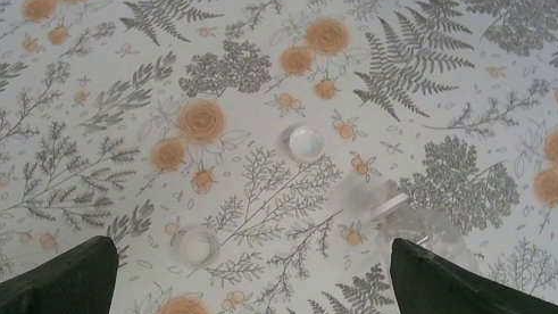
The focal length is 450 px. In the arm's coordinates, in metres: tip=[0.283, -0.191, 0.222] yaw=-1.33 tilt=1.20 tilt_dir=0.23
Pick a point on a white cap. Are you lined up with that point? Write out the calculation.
White cap: at (305, 142)
Where the gripper would land, going straight down: (250, 301)
Gap right in the image ≈ 0.047 m
Gap up in the image ≈ 0.132 m
Image right, in the arm's axes = (cos(yaw), sin(yaw)) = (cos(-1.33), sin(-1.33)) = (0.238, -0.971)
Image up, in the arm's axes = (-sin(yaw), cos(yaw)) = (0.971, 0.238)
Move = gap right × image right + gap up × image up = 0.047 × (0.238, -0.971) + 0.132 × (0.971, 0.238) = (0.139, -0.014) m
Target = tip + move = (0.283, -0.191) + (0.139, -0.014) = (0.422, -0.205) m
Distance to move = √(0.139² + (-0.014)²) = 0.140 m
Lined up (within 0.02 m)? 0.140 ≥ 0.02, so no
